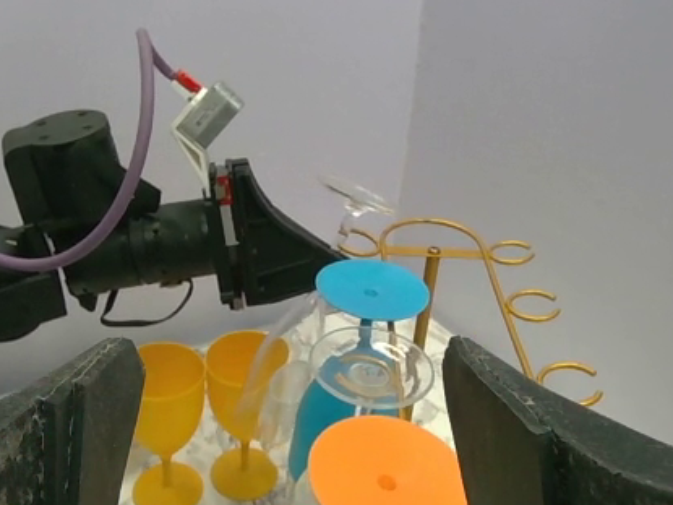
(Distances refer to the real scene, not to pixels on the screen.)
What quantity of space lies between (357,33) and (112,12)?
0.321 metres

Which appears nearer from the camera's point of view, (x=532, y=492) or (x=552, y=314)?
(x=532, y=492)

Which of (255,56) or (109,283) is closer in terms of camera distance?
(109,283)

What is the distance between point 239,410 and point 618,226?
0.445 meters

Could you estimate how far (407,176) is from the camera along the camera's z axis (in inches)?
39.40

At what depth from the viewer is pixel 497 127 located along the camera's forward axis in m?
0.817

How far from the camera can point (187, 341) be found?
0.923 metres

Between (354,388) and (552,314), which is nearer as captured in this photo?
(354,388)

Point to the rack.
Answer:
[490, 254]

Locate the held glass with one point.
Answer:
[271, 372]

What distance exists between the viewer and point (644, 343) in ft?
2.286

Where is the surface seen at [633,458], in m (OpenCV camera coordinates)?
(0.036, 0.025, 0.076)

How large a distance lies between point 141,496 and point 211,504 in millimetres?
73

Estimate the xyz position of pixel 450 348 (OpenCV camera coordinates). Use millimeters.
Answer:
(26, 22, 145)

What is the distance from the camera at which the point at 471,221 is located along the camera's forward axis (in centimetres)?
89.6

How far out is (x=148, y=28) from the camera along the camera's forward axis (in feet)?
2.308

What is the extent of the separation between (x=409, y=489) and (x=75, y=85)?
1.944 feet

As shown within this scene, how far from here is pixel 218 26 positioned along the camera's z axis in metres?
0.745

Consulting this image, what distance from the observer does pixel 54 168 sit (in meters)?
0.377
